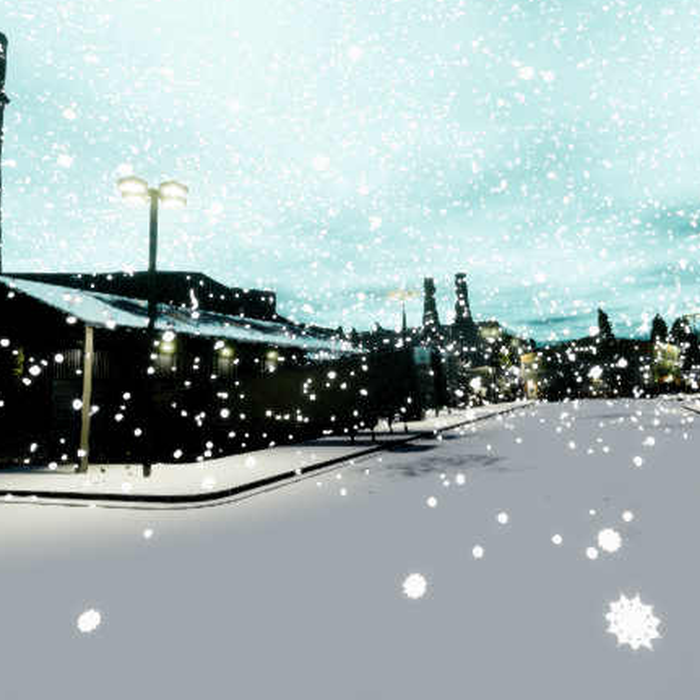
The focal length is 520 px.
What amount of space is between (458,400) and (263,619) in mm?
23336

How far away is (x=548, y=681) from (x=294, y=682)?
232 centimetres

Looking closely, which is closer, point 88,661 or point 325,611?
point 88,661

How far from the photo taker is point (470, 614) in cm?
625

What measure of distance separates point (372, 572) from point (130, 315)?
769 inches

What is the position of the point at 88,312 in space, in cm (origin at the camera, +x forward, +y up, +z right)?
(2185, 153, -1017)

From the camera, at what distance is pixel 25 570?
31.3 feet

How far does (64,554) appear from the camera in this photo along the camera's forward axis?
10389 millimetres

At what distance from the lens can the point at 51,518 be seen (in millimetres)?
13759

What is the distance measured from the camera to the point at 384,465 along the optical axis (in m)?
19.3

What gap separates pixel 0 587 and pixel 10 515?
6.62 metres

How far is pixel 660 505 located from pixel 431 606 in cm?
680

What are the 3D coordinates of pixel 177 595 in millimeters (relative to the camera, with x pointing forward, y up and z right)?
(7785, -3377, -2316)

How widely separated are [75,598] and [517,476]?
11.3m

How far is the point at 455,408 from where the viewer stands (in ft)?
208

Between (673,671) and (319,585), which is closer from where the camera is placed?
(673,671)

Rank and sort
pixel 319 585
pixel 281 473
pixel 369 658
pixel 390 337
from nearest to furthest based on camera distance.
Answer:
pixel 369 658 < pixel 319 585 < pixel 281 473 < pixel 390 337

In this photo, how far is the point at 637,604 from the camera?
1.39m

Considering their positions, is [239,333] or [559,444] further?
[239,333]

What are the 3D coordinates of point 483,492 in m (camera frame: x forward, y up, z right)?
(13.17, -3.62, 3.45)

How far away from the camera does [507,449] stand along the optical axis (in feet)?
71.4

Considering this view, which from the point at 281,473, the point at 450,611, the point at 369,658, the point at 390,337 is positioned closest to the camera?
the point at 369,658

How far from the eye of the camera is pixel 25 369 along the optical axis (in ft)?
80.5
